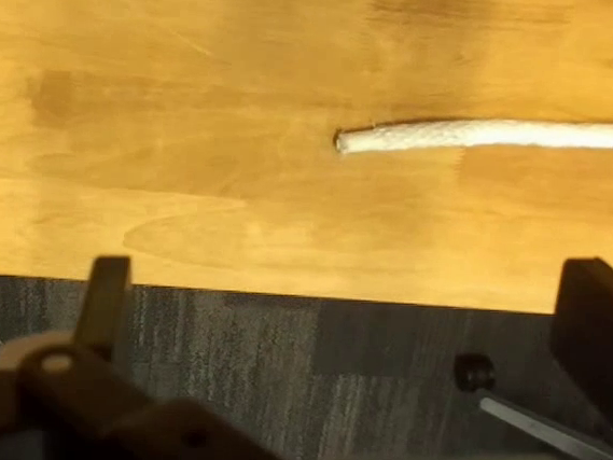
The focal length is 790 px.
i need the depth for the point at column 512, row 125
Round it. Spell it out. two feet
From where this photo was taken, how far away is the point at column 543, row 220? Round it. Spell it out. two feet
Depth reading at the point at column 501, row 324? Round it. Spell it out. five feet
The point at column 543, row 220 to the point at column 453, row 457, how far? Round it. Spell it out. four feet
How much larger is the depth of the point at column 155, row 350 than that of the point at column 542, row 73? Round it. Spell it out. three feet
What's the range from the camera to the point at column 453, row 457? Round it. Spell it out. five feet
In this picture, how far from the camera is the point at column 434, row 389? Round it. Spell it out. five feet
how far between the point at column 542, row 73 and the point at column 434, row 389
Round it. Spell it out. four feet
